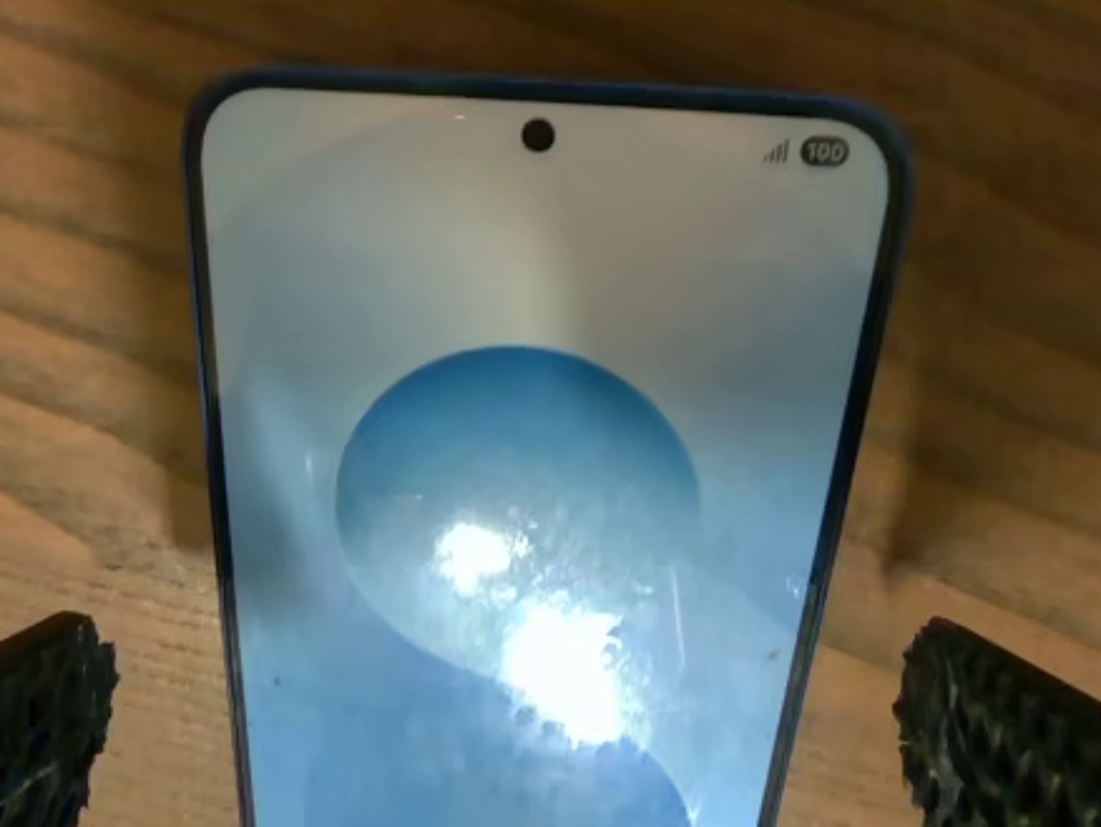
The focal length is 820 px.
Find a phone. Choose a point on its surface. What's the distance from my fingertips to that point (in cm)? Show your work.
Where the fingertips would meet: pixel (503, 665), depth ~ 9.5 cm
Phone: pixel (541, 277), depth ~ 8.7 cm
Ahead = object depth - fingertip depth = 8.7 - 9.5 = -0.8 cm
Right of the fingertips ~ 0.4 cm
Down from the fingertips ~ -4.4 cm
Straight-line distance = sqrt(ahead**2 + right**2 + down**2) = sqrt((-0.8)**2 + 0.4**2 + (-4.4)**2) = 4.5 cm
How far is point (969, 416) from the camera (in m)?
0.10
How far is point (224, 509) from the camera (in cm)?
10.0
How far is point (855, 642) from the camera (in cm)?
11.0
